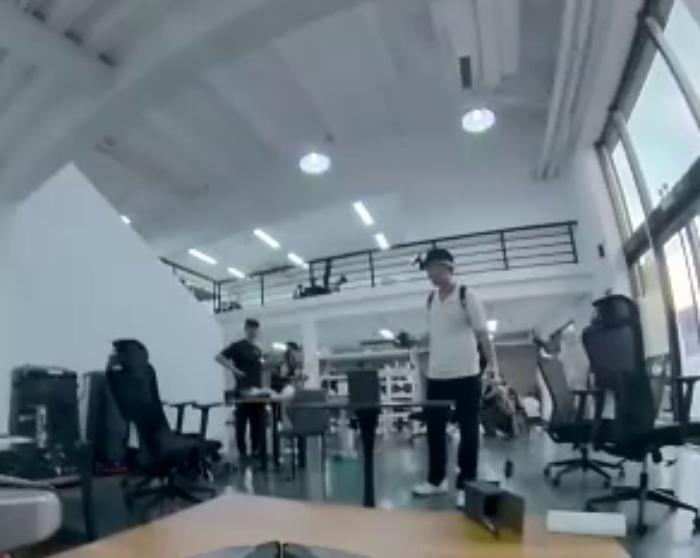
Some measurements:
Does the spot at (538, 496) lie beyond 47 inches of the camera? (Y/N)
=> Y
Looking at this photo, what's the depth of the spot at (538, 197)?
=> 6.288 meters, roughly.
